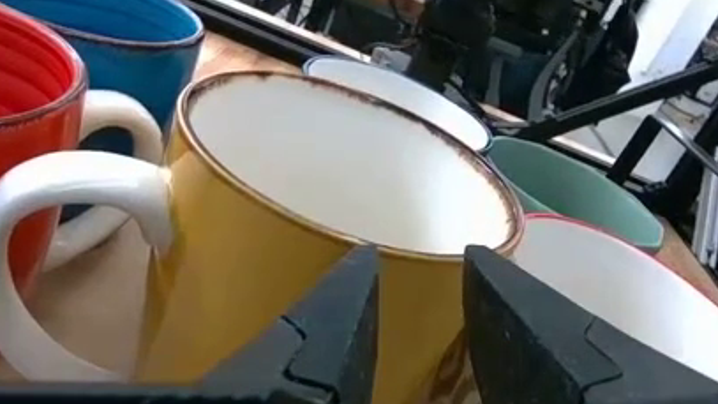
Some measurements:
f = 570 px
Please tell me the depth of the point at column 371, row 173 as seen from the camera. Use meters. 0.178 meters
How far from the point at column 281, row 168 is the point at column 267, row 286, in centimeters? 4.8 centimeters
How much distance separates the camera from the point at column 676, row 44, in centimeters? 452.1 centimeters
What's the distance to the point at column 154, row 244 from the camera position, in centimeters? 13.7 centimeters
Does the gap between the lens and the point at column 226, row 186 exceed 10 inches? No
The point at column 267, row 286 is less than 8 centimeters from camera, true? No
